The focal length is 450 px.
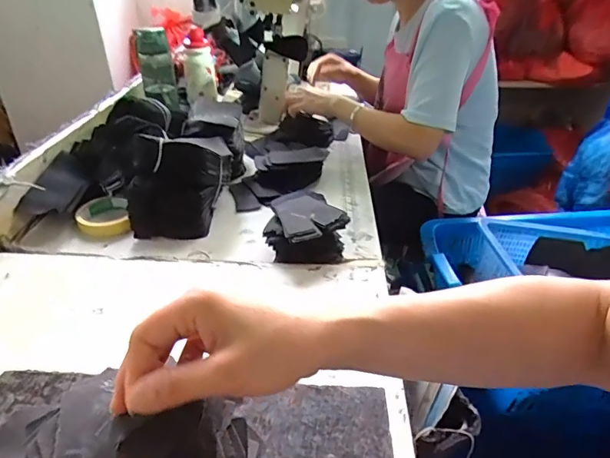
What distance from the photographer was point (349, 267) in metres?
0.599

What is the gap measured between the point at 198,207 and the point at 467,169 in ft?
2.019

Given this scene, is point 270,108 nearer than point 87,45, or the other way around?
point 270,108

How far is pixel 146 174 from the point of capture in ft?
2.222

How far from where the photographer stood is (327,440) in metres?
0.372

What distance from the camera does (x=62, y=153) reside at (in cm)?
75.1

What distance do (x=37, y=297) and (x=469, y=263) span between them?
0.769 meters

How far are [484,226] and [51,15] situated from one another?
5.307ft

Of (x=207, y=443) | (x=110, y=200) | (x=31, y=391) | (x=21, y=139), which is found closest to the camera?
(x=207, y=443)

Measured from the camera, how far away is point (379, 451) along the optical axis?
1.198ft

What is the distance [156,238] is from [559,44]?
1680 mm

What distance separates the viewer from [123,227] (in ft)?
2.199

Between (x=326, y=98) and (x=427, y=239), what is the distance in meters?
0.353

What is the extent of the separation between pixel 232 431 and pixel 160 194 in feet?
1.445

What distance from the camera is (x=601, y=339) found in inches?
12.08

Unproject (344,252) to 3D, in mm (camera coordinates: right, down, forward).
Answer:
(58, 34, 649)

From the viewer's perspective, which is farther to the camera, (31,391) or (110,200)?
(110,200)

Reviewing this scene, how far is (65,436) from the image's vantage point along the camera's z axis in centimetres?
27.6

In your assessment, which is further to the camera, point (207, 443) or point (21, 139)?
point (21, 139)

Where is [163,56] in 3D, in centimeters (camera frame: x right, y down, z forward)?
(-31.1, -37.8, 98.0)

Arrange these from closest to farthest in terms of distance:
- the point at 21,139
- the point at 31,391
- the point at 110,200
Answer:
the point at 31,391 → the point at 110,200 → the point at 21,139

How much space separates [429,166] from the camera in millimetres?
979

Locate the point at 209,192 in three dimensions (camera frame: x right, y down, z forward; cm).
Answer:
(-14.9, -5.7, 69.4)
